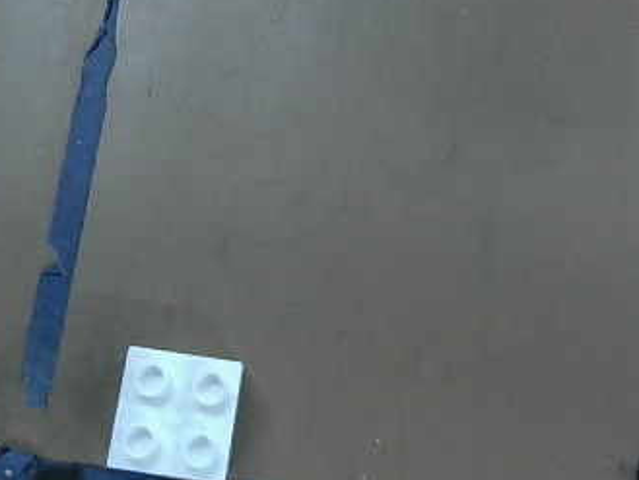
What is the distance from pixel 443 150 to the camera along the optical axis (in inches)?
10.99

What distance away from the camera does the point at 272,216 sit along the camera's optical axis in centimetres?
27.4

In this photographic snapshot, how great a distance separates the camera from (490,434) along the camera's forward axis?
26.5cm

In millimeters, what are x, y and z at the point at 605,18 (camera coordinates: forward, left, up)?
(288, -92, 71)

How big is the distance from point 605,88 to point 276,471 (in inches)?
6.04

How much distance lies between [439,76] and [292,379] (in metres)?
0.104

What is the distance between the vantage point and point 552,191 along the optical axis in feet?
0.911

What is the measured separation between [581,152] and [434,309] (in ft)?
0.222

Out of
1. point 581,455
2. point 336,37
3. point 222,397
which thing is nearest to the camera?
point 222,397

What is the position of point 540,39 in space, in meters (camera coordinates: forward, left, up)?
(0.286, -0.071, 0.064)

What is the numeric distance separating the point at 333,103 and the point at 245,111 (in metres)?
0.028

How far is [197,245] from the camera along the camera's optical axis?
0.272 m

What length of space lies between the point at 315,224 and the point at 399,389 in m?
0.054

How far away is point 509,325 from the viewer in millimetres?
270

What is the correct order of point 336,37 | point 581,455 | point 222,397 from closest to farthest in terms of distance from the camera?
point 222,397, point 581,455, point 336,37

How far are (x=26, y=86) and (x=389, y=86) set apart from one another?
11.5 cm

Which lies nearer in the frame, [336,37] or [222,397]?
[222,397]

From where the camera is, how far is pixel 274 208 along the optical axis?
0.901ft

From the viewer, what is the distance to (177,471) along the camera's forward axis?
0.791 feet

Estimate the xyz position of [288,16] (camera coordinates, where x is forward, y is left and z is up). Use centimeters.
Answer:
(28.6, 1.0, 7.2)

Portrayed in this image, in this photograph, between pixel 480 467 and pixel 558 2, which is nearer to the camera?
pixel 480 467

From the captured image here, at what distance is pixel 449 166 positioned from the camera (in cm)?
27.9

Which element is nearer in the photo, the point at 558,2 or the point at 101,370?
the point at 101,370
